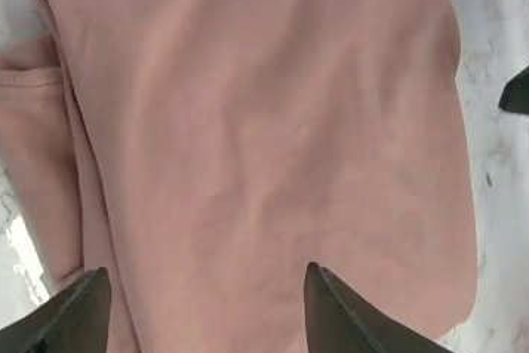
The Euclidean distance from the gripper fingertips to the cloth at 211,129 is 9.6cm.
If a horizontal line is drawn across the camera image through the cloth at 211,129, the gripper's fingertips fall below it.
